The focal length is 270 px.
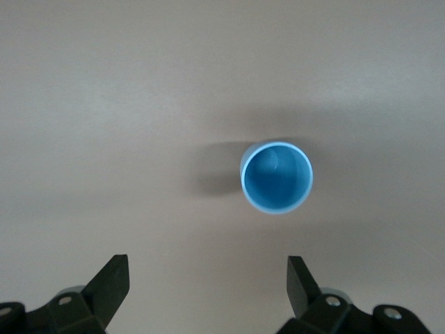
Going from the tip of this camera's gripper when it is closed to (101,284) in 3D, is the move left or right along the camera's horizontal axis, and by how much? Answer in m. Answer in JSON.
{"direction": "left", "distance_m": 0.045}

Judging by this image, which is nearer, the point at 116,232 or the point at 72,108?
the point at 72,108

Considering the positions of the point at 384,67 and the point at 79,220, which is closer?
the point at 384,67

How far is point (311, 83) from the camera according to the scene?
0.37 m

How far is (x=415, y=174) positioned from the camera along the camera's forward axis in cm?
40.3

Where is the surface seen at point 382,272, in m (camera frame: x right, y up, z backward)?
(0.256, -0.167, -0.435)

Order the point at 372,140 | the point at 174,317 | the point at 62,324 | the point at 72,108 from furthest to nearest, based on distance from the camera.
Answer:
the point at 174,317 > the point at 372,140 > the point at 72,108 > the point at 62,324

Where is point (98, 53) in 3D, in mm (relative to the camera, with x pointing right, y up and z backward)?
(-165, 153, -350)

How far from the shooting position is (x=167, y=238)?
0.41 meters

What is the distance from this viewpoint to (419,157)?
398 millimetres

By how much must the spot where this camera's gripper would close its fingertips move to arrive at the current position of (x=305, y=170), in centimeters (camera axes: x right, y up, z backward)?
(10.4, 6.2, -14.6)

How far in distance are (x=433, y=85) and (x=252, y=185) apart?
294 millimetres

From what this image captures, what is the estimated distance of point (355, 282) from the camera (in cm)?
43.6

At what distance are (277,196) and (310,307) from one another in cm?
23.3

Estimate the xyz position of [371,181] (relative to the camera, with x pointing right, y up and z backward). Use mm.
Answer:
(221, -17, -402)

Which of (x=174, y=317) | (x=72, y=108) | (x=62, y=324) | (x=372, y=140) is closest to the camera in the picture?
(x=62, y=324)

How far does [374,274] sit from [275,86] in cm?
34.0

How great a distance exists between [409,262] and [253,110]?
13.93 inches

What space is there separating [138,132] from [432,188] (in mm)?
448

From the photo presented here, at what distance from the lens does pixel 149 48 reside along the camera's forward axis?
352 millimetres

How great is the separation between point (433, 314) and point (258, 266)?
1.043 ft

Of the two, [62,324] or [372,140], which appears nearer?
[62,324]

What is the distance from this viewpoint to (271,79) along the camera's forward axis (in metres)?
0.37

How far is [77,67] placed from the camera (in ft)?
1.16

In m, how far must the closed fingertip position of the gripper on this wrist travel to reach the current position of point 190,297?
0.30

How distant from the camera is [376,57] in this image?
36.6 centimetres

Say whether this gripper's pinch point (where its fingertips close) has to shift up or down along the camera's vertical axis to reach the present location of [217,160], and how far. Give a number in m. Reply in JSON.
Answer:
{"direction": "up", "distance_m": 0.076}
